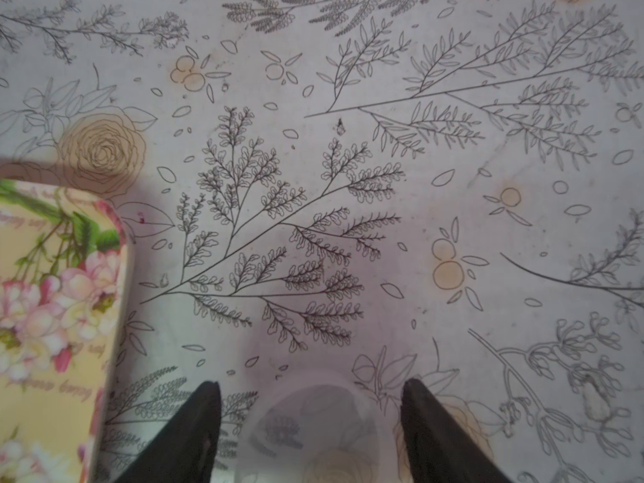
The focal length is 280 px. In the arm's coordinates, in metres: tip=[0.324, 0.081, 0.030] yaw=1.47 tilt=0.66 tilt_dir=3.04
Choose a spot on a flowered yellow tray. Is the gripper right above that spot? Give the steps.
Flowered yellow tray: at (19, 252)
Where the gripper would land: (310, 383)
Error right in the image ≈ -0.121 m
Error up in the image ≈ 0.047 m
Image right, in the arm's axes = (cos(yaw), sin(yaw)) = (cos(1.47), sin(1.47)) = (0.101, 0.995)
Image up, in the arm's axes = (-sin(yaw), cos(yaw)) = (-0.995, 0.101)
Move = error right × image right + error up × image up = -0.121 × (0.101, 0.995) + 0.047 × (-0.995, 0.101) = (-0.059, -0.116) m
Goal = tip + move = (0.324, 0.081) + (-0.059, -0.116) = (0.265, -0.035) m
Distance to move = √((-0.059)² + (-0.116)²) = 0.130 m
Lined up (within 0.02 m)? 0.130 ≥ 0.02, so no
